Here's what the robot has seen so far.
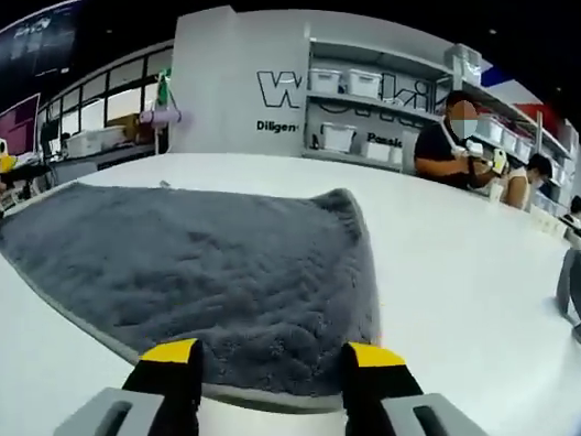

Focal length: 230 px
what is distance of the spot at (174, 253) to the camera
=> 20.4cm.
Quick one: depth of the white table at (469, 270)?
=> 22.5cm.
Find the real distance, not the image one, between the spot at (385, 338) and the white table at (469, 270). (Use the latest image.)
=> 18.5cm.
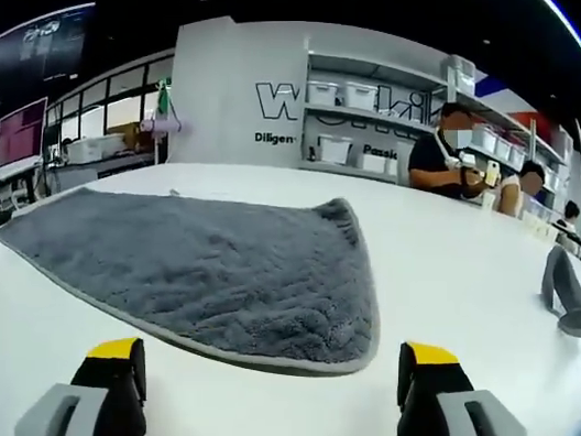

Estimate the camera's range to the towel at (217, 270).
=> 21.3cm.
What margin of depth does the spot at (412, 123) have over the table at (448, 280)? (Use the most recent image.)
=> 167.8cm.
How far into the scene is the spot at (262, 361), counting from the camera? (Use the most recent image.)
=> 12.3cm.
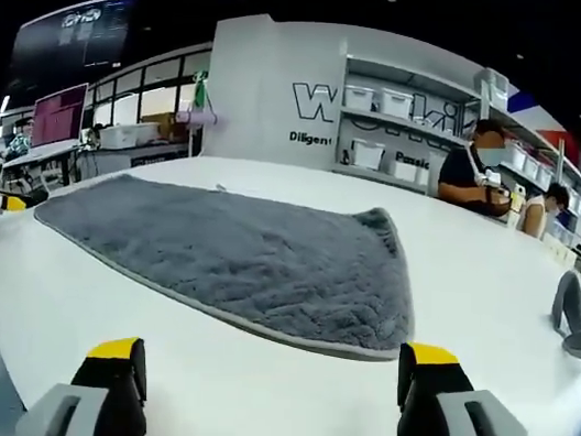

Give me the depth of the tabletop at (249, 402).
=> 10.4cm.
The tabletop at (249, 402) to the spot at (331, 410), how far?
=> 5.1cm.
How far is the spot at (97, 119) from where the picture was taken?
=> 368.6cm.
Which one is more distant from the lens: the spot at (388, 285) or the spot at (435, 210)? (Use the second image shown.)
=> The spot at (435, 210).
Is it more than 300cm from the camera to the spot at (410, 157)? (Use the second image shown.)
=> No.
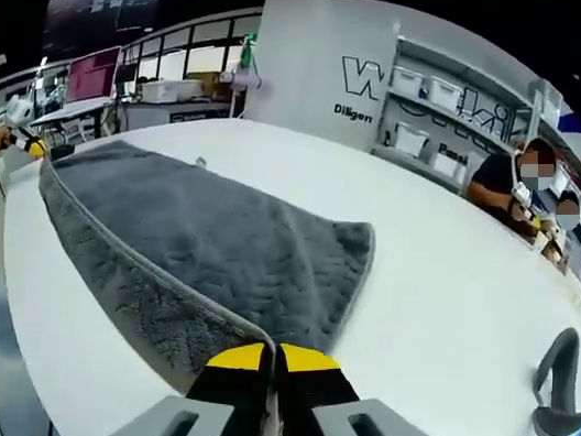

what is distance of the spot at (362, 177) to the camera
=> 60.2cm.
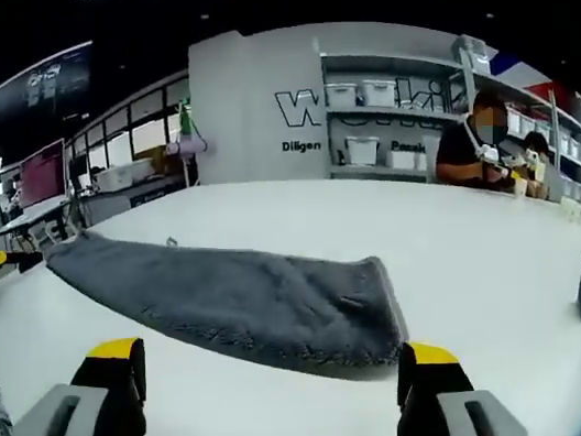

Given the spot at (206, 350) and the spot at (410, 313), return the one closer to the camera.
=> The spot at (206, 350).
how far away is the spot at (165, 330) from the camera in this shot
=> 18.9cm.
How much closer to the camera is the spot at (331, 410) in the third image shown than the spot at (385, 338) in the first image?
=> 3.1cm.
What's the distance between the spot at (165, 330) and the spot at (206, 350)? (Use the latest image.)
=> 5.3cm.
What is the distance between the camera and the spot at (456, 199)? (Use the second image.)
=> 95.2cm.
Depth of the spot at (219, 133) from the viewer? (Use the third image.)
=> 272.3cm.
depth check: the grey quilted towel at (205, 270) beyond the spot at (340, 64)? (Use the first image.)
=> No.
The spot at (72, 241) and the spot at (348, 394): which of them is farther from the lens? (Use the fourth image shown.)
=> The spot at (72, 241).
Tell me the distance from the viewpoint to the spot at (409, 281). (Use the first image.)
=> 20.2cm.
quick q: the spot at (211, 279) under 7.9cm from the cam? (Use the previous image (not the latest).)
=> No.
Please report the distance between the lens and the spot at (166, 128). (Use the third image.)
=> 242.7cm.
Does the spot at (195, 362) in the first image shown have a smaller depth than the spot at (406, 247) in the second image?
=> Yes.
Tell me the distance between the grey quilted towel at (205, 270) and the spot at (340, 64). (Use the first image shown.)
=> 274.6cm.
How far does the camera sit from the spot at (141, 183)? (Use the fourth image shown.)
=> 31.0cm.
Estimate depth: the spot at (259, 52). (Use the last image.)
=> 233.5cm.
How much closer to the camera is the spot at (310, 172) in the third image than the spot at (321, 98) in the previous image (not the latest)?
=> 150.9cm.
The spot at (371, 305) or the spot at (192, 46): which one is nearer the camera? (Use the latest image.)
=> The spot at (371, 305).
